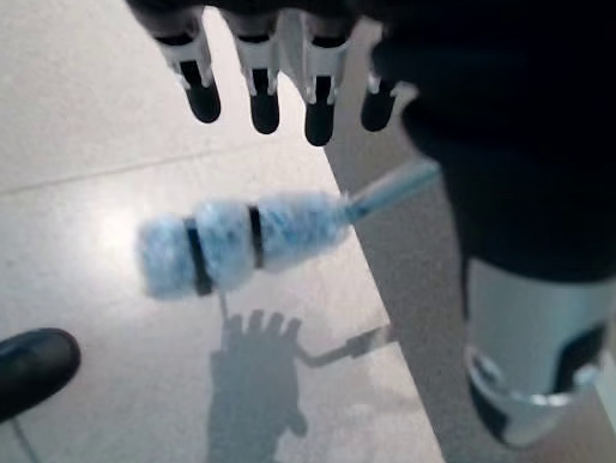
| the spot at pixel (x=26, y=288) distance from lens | 16.1 in |
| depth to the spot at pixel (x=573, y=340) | 3.2 in |
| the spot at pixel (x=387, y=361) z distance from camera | 19.7 in |
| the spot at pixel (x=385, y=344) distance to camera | 20.0 in |
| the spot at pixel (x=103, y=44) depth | 21.6 in |
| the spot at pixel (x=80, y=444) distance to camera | 14.6 in |
